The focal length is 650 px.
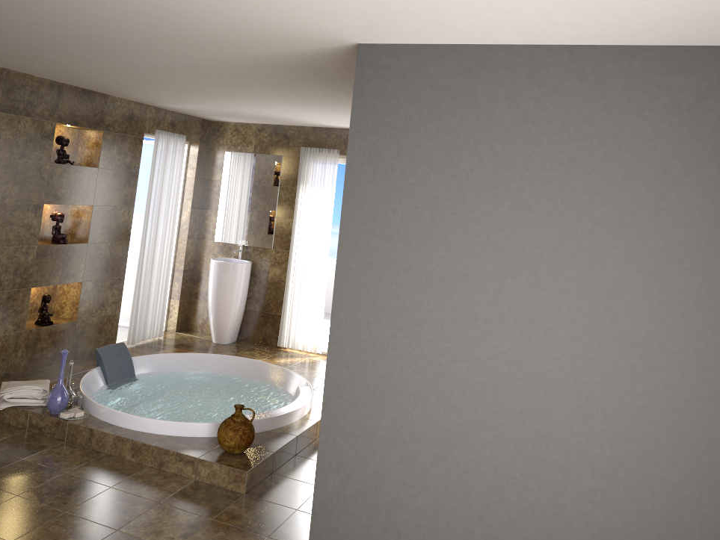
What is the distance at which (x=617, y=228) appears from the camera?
2688 mm

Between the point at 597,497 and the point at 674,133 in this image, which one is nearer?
the point at 674,133

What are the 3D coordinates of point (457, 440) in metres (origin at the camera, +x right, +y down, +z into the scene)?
(0.41, 0.70, 2.99)

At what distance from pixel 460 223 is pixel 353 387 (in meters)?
0.90

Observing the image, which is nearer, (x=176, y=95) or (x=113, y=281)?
(x=176, y=95)

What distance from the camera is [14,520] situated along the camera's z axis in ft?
11.6

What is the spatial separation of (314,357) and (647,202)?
16.7ft

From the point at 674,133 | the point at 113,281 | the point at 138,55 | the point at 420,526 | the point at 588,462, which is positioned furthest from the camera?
the point at 113,281

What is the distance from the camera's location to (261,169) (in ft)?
24.6

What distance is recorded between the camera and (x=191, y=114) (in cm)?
718

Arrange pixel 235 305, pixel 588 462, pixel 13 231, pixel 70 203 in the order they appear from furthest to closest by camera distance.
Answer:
pixel 235 305 > pixel 70 203 > pixel 13 231 > pixel 588 462

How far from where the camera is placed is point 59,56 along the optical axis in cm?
415

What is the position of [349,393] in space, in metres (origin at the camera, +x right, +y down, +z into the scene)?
(-0.05, 0.54, 3.15)

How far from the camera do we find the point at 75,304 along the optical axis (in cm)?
625

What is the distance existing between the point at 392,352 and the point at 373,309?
0.20m

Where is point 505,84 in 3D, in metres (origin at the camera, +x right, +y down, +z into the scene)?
(0.65, -0.82, 2.79)

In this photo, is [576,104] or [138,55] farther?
[138,55]

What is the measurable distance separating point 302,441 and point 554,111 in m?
3.01

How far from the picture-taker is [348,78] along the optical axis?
3993mm

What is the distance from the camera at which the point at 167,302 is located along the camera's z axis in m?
7.77

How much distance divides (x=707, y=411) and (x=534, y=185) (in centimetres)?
105

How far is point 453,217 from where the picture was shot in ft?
9.57

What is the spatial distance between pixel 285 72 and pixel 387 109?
1.25 metres
